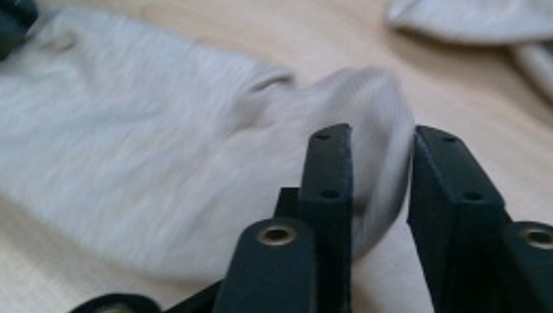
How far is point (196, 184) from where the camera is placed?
12.5cm

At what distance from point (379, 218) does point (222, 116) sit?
65 mm

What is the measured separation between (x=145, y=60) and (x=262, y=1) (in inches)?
2.23

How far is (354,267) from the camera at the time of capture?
13.1cm

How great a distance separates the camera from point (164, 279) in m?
0.114

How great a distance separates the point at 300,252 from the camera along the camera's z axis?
0.066 metres

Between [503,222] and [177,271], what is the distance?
72mm

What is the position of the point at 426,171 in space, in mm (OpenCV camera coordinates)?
(29, 3, 88)

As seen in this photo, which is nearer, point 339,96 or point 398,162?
point 398,162

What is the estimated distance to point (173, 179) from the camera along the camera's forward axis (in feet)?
0.416

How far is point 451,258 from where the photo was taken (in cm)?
7.3

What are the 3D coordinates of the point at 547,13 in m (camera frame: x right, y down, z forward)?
(0.096, -0.051, 0.152)

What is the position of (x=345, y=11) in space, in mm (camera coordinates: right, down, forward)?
(28, -59, 186)

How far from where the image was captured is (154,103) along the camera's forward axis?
15.3 cm

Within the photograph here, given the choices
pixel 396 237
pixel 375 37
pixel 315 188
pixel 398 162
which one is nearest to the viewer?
pixel 315 188

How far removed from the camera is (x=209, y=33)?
0.183 metres

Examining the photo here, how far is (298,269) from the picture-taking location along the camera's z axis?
62 mm

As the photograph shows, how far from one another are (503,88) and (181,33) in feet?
0.405

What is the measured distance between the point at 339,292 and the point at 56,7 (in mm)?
163

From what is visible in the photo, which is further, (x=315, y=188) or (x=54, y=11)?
(x=54, y=11)

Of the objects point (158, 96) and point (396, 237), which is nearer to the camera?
point (396, 237)

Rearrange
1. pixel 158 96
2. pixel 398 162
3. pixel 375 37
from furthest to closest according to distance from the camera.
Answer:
pixel 375 37
pixel 158 96
pixel 398 162

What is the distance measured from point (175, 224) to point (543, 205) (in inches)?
4.31
